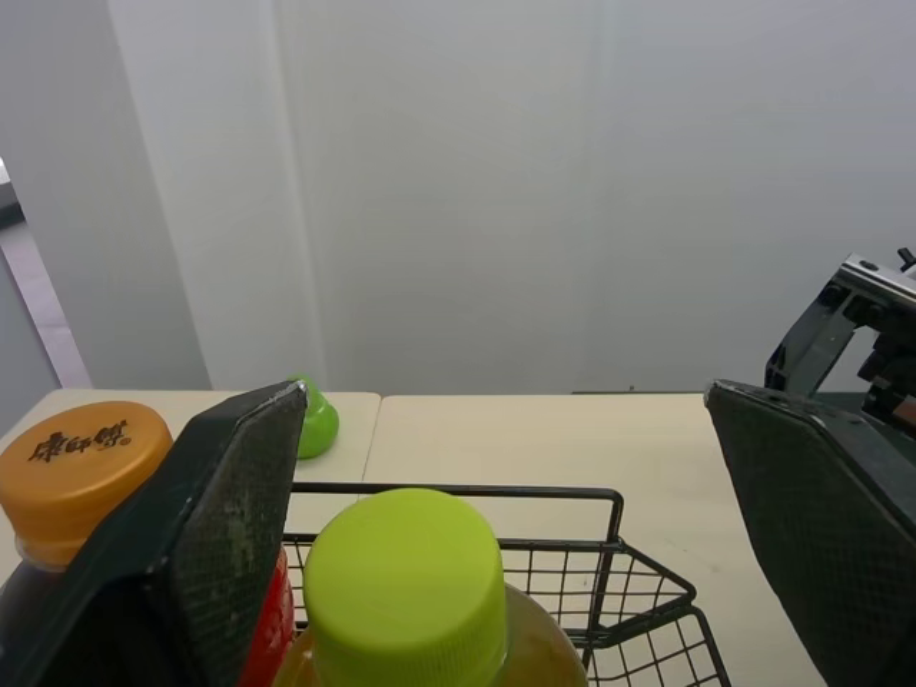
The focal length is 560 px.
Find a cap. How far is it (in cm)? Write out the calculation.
Position in the image: (405, 587)
Edge pixels: (304, 588), (504, 588)
Size in the image = 504 - 304 = 200 px
True size ~ 2.7 cm
Depth = focal length * true size / size in the image = 560 * 2.7 / 200 = 7.6 cm
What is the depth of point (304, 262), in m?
0.91
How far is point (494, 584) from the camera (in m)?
0.08
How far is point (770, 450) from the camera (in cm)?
8.1
